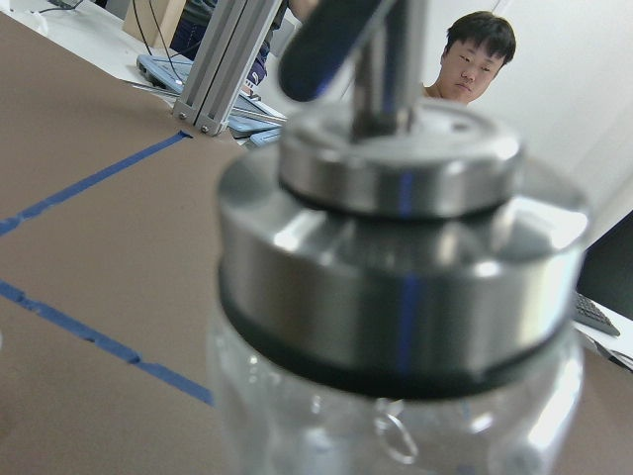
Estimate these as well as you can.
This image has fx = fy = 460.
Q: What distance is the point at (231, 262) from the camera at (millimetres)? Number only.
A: 288
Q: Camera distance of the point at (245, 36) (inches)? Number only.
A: 21.5
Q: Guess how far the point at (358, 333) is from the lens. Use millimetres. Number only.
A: 250
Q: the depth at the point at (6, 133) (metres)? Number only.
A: 0.400
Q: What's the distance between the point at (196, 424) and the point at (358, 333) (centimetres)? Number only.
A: 10.8
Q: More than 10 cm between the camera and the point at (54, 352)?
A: yes
